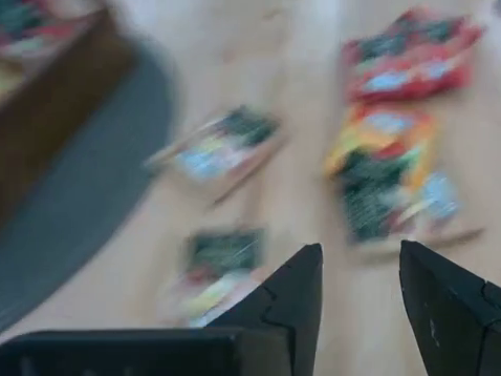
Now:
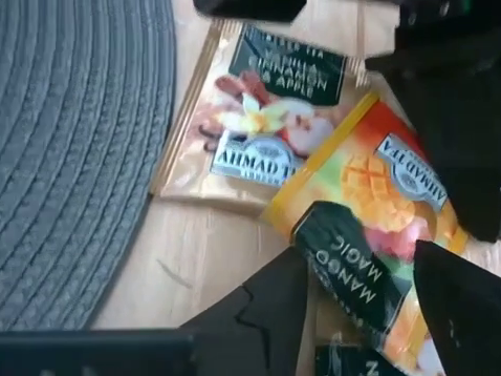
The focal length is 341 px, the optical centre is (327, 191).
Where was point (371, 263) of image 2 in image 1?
moved
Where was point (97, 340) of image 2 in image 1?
on the gripper
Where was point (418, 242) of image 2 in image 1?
on the gripper
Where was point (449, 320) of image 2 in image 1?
on the gripper
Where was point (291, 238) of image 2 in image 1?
moved
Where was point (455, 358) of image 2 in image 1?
on the gripper
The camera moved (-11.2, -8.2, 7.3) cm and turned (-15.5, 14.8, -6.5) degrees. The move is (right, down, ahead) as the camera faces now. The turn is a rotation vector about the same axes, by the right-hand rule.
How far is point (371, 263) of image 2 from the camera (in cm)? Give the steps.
Same point in image 1: it moved, so can't triangulate
Depth: about 10.2 cm
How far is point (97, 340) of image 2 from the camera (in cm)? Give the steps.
Same point in image 1: it moves with the camera, so can't triangulate
Depth: about 3.5 cm
